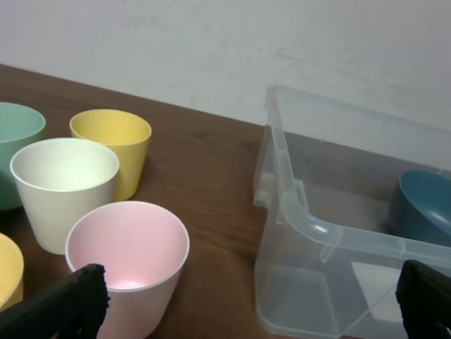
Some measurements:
If the gripper shifted slightly left, as seen from its camera, would its distance to the pink cup located at 128,236 become larger or smaller?
(1) smaller
(2) larger
1
A vertical line starts at the photo's centre and slides sideways. To reach a side edge without ever crossing the pink cup located at 128,236, which way should it slide, left or right?
(1) right
(2) left
1
